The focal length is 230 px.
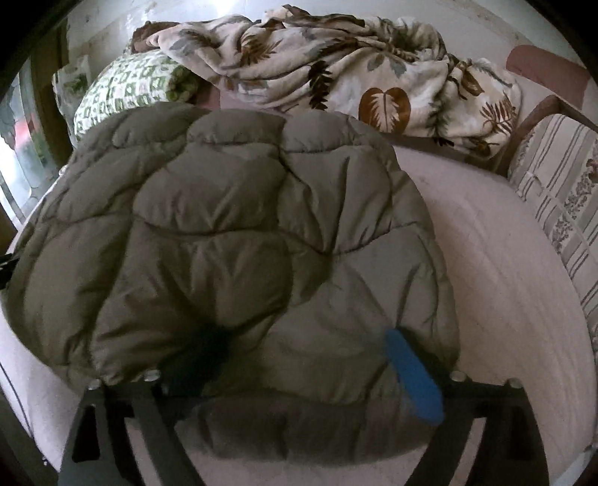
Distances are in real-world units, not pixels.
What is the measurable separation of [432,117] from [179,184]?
1.552 feet

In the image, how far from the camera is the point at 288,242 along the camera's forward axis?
0.12m

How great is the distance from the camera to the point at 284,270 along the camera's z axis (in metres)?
0.12

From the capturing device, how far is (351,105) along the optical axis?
0.39 meters

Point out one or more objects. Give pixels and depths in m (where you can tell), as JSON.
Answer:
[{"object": "leaf-print blanket", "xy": [336, 71], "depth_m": 0.352}, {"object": "striped cushion", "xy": [561, 194]}]

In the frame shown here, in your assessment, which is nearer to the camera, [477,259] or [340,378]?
[340,378]

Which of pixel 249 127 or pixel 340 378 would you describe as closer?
pixel 340 378

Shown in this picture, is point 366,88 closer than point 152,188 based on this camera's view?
No

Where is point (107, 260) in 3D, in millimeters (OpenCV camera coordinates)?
(-103, -1, 89)

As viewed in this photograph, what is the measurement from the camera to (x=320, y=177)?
15.3cm

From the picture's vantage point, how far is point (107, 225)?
9.7cm

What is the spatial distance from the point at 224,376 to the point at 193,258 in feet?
0.19

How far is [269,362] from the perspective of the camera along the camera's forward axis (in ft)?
0.33

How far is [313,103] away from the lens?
1.320 ft

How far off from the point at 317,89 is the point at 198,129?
33.7cm

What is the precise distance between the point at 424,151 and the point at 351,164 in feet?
1.28

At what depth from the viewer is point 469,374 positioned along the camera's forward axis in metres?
0.15

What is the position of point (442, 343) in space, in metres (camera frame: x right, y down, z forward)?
(0.070, 0.041, 0.095)
